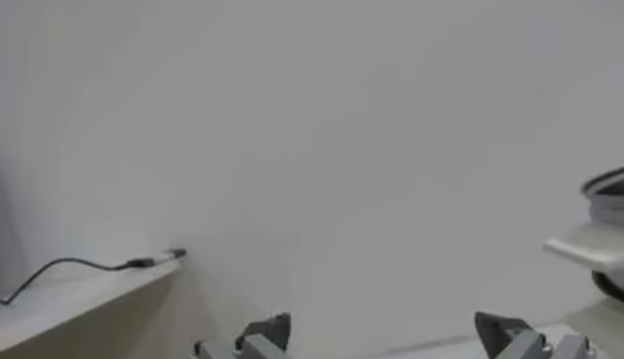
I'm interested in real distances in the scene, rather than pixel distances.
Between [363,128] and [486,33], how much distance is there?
8.32 inches

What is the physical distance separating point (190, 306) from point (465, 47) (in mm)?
566

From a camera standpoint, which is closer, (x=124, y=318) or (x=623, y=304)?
(x=623, y=304)

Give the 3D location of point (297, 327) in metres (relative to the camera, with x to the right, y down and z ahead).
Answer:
(-0.022, 0.227, 0.702)

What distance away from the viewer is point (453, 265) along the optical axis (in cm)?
64.3

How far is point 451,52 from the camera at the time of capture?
0.630 m

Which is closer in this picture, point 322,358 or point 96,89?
point 322,358

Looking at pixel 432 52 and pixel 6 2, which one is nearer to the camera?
pixel 432 52

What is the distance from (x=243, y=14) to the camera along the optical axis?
2.288 ft

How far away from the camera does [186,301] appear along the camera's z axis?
2.439ft

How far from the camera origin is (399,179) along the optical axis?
65.5 cm

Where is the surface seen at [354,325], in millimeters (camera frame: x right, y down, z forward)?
(65, 220, 681)

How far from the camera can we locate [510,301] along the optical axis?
626 millimetres

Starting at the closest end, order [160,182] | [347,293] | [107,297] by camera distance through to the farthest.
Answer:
[107,297], [347,293], [160,182]

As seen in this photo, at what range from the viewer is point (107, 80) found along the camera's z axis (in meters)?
0.755

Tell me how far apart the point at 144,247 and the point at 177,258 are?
2.64 inches

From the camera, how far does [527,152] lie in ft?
2.007

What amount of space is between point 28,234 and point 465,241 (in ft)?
2.319

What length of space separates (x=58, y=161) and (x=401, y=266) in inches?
22.46

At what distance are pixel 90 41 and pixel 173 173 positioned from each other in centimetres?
23.8

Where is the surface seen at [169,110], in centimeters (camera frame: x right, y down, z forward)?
(-21.3, -10.2, 73.3)

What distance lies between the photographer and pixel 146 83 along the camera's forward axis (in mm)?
740

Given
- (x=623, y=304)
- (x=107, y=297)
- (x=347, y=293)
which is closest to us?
(x=623, y=304)
